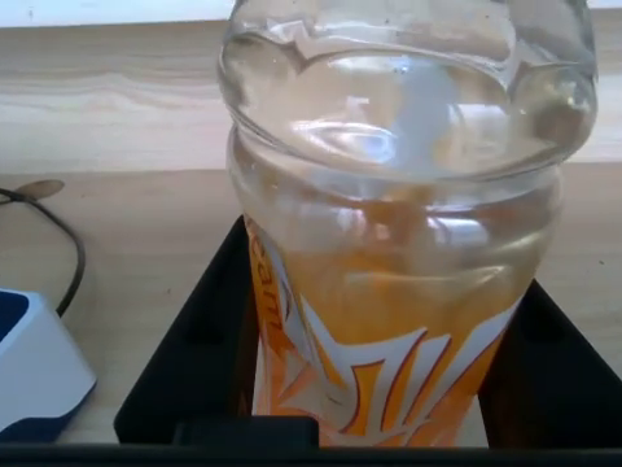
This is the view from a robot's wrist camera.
From where the picture was taken, point (183, 26) is about 38.4 centimeters away.
From where the picture was taken, point (125, 226) is about 37.7 centimeters away.
From where the picture was taken, point (97, 35) is about 39.7 centimeters away.
From where the picture was taken, point (99, 324) is about 27.9 centimeters away.
From where the picture was taken, point (47, 413) is about 19.8 centimeters away.
From where the picture was taken, point (180, 165) is about 46.5 centimeters away.
